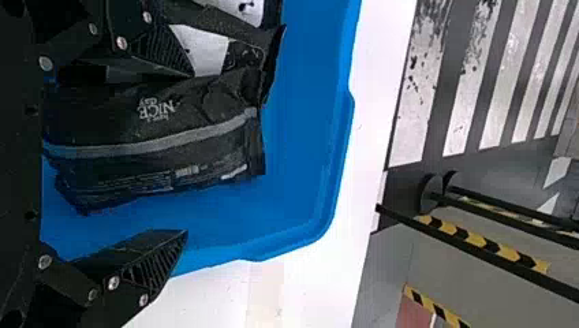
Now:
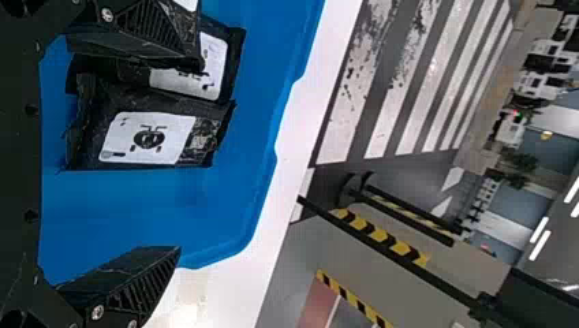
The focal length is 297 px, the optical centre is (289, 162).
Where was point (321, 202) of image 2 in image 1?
[400, 209]
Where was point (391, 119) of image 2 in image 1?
[468, 109]
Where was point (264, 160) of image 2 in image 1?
[337, 101]
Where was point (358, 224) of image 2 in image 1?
[448, 230]
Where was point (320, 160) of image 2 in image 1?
[392, 162]
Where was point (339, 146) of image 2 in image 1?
[412, 145]
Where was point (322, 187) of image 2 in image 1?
[400, 192]
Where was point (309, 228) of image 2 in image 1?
[390, 239]
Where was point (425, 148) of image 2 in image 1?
[515, 138]
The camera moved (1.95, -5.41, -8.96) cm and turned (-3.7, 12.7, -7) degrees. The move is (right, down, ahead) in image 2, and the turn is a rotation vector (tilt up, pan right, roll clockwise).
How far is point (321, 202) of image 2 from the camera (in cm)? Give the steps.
Match in image 1: (400, 209)
Lens distortion: small
Corrected for the turn = (400, 209) rotated by (3.7, -12.7, 7) degrees = (324, 196)
Shift in y = 196 − 202 = -6 px, too small to triangulate
Depth ≈ 232.1 cm
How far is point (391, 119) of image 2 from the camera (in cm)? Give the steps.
Match in image 1: (468, 109)
Lens distortion: small
Corrected for the turn = (468, 109) rotated by (3.7, -12.7, 7) degrees = (395, 112)
Shift in y = 112 − 119 = -7 px, too small to triangulate
Depth ≈ 269.2 cm
